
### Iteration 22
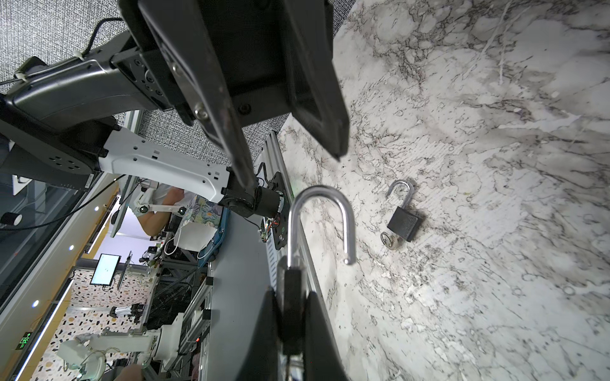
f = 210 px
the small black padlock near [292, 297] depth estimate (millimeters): 78

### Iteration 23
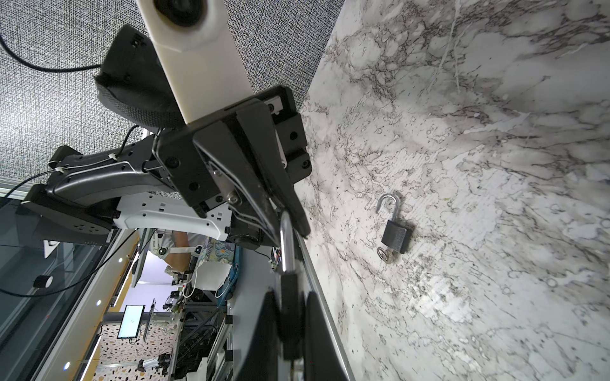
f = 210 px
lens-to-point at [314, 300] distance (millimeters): 84

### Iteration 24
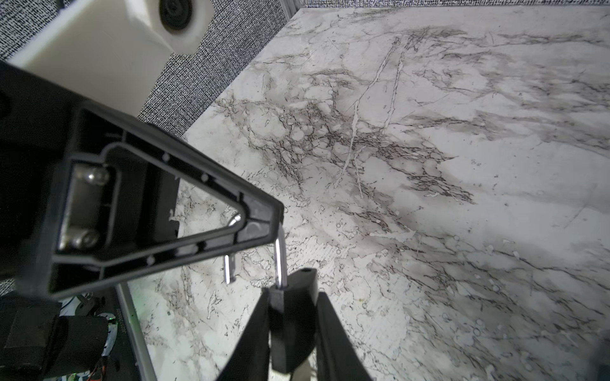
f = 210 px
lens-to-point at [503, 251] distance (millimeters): 201
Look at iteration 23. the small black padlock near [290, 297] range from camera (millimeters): 79
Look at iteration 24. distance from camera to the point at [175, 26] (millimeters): 105

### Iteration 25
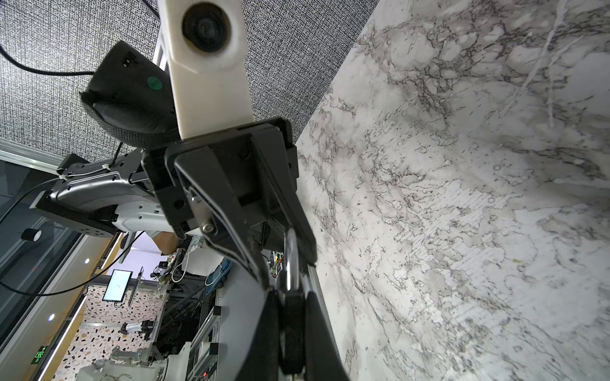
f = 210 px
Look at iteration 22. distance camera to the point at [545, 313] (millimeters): 152
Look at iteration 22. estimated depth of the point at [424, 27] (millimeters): 321
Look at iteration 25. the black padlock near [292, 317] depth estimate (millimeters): 79
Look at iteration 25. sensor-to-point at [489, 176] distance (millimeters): 209
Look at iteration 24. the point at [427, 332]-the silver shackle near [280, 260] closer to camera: silver shackle near [280, 260]
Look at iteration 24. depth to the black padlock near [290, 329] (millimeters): 80
